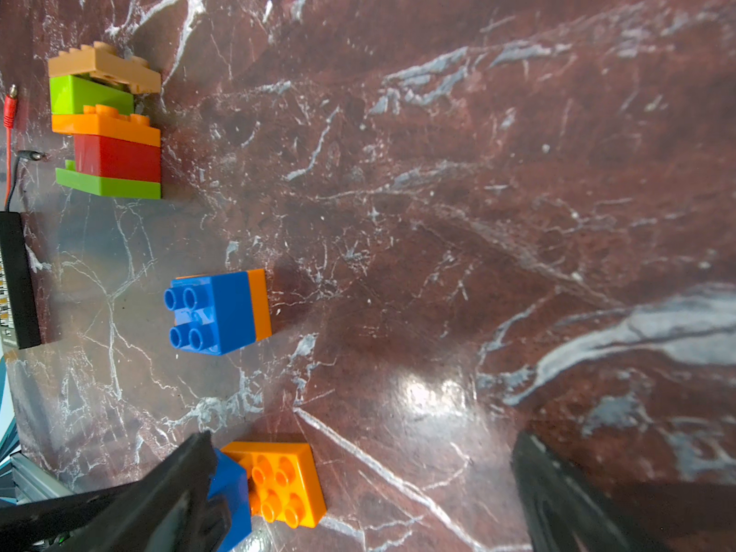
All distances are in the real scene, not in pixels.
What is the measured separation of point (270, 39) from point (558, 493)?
179 millimetres

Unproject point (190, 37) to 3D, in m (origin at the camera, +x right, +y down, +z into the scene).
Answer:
(-0.094, -0.117, 0.159)

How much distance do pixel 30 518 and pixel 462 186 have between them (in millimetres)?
197

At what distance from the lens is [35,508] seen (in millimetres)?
123

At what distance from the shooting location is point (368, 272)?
0.405 ft

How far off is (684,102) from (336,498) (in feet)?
0.58

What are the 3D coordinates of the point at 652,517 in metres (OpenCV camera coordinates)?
(0.078, 0.062, 0.088)

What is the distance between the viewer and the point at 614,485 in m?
0.09

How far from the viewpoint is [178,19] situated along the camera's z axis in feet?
0.53

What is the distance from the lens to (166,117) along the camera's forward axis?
0.18m

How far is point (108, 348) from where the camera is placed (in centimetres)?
25.6

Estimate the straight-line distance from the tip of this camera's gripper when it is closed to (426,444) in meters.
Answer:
0.04

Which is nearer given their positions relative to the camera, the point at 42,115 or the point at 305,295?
the point at 305,295

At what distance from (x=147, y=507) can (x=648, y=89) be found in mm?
148

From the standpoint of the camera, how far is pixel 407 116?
0.11 metres

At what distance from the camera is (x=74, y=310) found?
0.28 meters

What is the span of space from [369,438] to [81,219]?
11.51 inches

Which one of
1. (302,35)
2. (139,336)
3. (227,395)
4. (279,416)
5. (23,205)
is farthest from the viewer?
(23,205)

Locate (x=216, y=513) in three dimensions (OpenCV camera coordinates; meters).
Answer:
(-0.067, 0.098, 0.137)

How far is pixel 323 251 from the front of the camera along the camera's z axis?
0.13 m

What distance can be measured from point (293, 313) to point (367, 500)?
8.3 centimetres

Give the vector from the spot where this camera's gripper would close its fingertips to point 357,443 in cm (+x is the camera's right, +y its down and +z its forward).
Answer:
(-0.3, 1.9, 4.0)

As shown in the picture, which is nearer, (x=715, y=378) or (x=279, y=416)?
(x=715, y=378)

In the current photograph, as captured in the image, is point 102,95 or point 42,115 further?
point 42,115

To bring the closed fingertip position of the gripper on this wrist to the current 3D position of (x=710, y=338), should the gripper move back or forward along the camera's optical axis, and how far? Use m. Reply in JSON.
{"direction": "back", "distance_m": 0.018}

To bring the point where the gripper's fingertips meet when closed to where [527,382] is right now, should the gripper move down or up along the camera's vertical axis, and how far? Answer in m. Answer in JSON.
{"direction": "up", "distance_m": 0.018}

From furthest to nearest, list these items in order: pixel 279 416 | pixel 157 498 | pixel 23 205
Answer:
pixel 23 205 → pixel 279 416 → pixel 157 498
